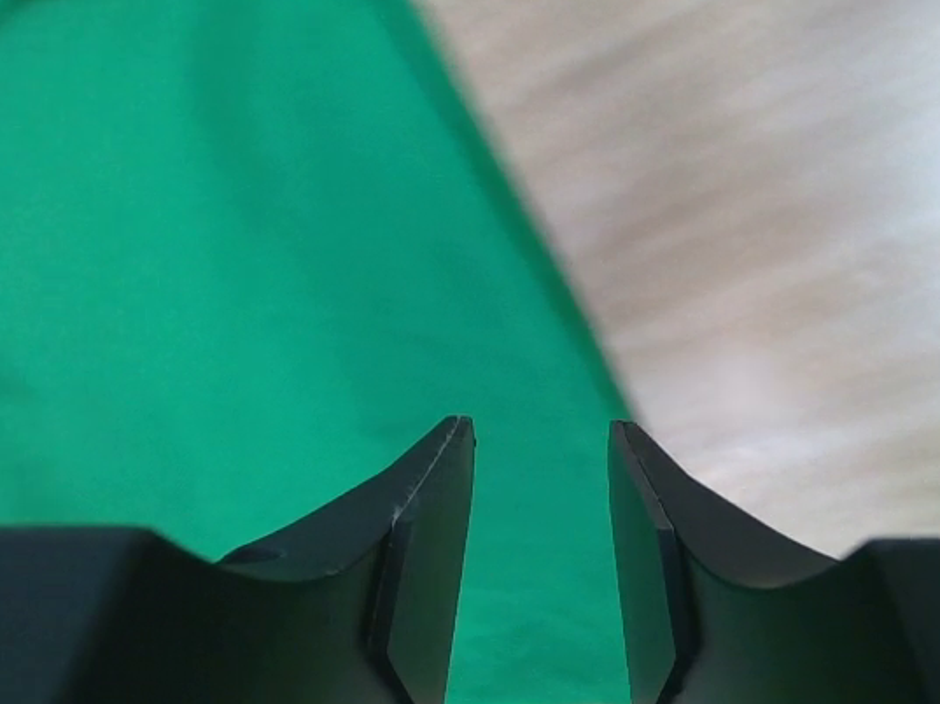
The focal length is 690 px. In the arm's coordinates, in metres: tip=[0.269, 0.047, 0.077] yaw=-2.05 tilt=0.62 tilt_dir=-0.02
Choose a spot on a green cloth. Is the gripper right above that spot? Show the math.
Green cloth: pixel (268, 260)
Spot straight below the gripper: (608, 337)
Offset right in the picture ≈ -0.122 m
Offset up in the picture ≈ 0.016 m
Picture right, in the arm's axes = (cos(yaw), sin(yaw)) = (cos(-2.05), sin(-2.05)) = (-0.461, -0.887)
Picture up, in the arm's axes = (-sin(yaw), cos(yaw)) = (0.887, -0.461)
Move = offset right · picture right + offset up · picture up = -0.122 · (-0.461, -0.887) + 0.016 · (0.887, -0.461) = (0.070, 0.101) m
Goal = tip + move = (0.269, 0.047) + (0.070, 0.101) = (0.339, 0.148) m
Length of the move = √(0.070² + 0.101²) = 0.123 m
Lined up (within 0.02 m)? 0.123 ≥ 0.02, so no
